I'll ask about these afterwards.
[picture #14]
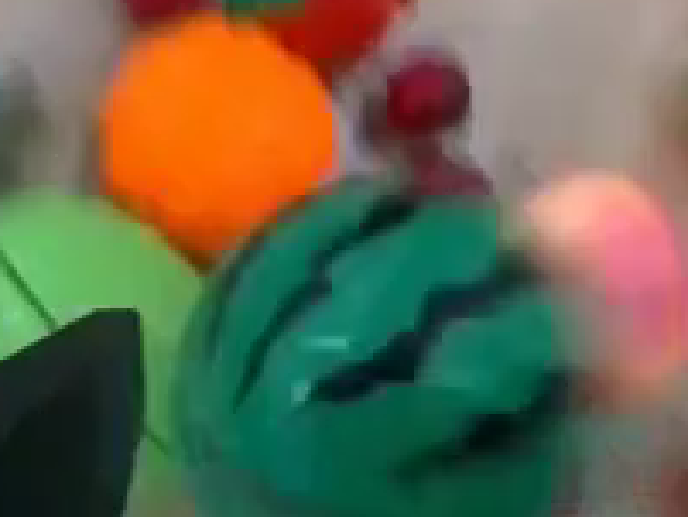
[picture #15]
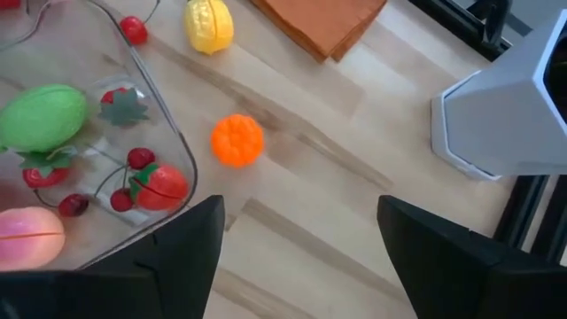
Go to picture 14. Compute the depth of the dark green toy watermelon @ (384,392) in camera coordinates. Maybe 170 mm.
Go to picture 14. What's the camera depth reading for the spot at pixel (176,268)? Approximately 221 mm.
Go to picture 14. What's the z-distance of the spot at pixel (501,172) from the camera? The camera is 296 mm from the spot at pixel (501,172).
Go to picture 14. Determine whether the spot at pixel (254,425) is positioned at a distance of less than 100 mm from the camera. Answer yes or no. No
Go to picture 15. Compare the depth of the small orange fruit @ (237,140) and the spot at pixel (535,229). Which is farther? the spot at pixel (535,229)
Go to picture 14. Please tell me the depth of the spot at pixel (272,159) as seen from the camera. Looks like 234 mm.
